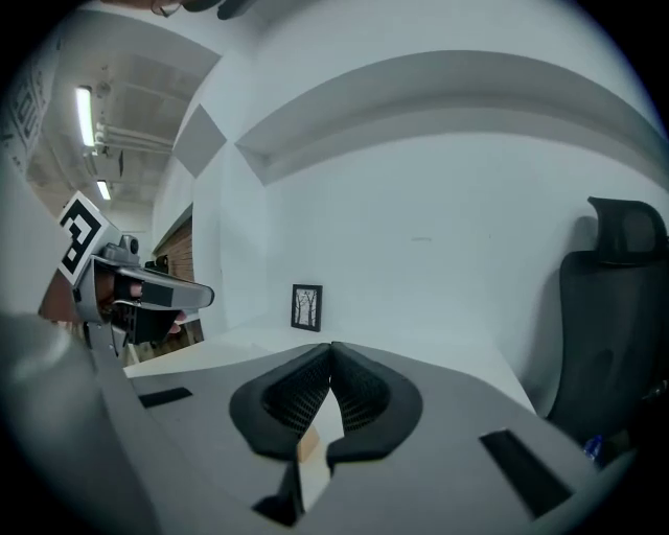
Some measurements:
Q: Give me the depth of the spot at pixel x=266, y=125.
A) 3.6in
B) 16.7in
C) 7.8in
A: B
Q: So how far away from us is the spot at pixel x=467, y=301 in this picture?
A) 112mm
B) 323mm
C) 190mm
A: B
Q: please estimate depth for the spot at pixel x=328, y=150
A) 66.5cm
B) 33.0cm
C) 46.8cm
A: C
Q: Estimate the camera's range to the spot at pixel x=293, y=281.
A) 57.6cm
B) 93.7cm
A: A
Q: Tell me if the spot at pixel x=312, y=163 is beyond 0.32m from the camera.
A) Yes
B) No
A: A
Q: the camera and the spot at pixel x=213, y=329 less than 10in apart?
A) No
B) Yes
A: A
